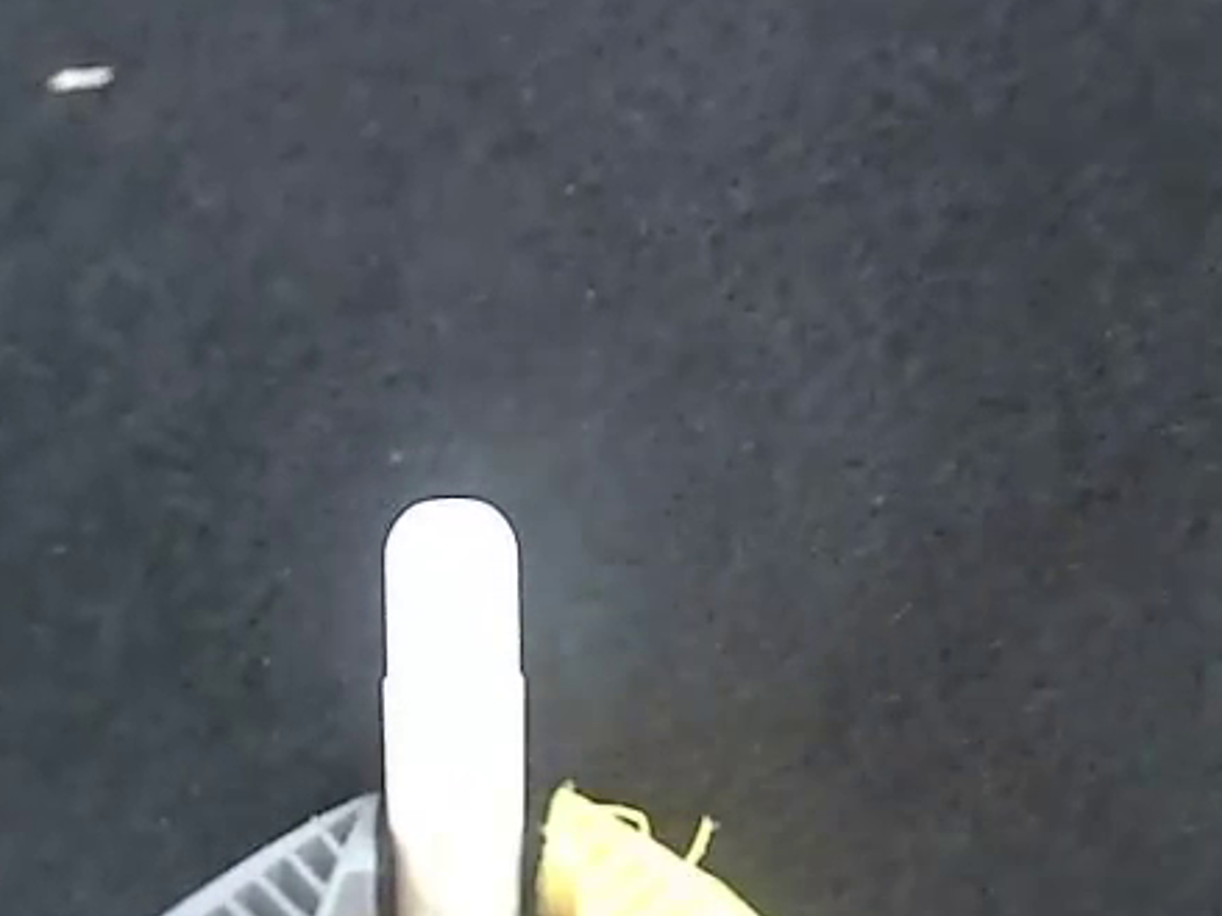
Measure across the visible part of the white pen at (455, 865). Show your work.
Actual span: about 1.3 cm
Edge pixels: (393, 865), (521, 865)
Apparent span = 521 - 393 = 128 px
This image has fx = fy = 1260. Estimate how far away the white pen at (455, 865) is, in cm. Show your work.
Distance = focal length * actual span / apparent span = 1260 * 1.3 / 128 = 12.8 cm
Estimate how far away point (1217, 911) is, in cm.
15.9
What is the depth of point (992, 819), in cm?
15.2
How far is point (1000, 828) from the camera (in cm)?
15.2
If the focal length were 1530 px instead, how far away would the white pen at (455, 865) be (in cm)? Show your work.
Distance = focal length * actual span / apparent span = 1530 * 1.3 / 128 = 15.5 cm
